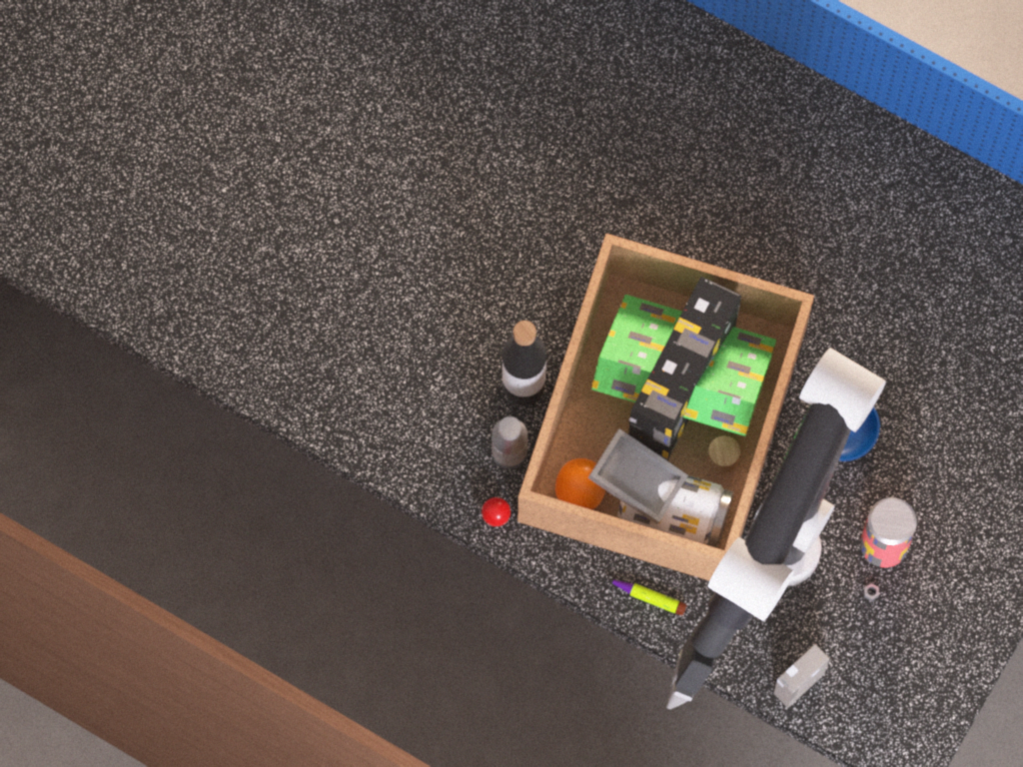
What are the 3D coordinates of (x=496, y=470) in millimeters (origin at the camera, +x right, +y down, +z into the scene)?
(-22, 121, 5413)

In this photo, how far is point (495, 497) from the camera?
5371 millimetres

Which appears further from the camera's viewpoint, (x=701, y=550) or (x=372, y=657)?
(x=372, y=657)

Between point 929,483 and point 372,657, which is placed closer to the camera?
point 929,483

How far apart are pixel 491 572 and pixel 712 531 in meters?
1.05

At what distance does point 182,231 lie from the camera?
552.3cm

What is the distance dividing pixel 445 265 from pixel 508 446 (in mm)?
323

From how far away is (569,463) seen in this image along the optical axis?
5349 millimetres

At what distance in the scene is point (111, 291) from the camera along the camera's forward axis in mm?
5494

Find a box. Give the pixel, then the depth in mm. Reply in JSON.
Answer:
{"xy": [801, 675], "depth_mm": 5231}

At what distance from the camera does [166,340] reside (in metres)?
5.47

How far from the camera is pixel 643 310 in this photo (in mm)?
5421

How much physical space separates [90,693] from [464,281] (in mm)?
925

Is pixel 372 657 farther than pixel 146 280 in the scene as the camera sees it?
Yes

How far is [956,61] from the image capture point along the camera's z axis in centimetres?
659.8

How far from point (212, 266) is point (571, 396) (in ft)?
1.78

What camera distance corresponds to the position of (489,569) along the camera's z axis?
20.718ft

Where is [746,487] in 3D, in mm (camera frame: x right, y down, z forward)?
(319, 142, 5281)
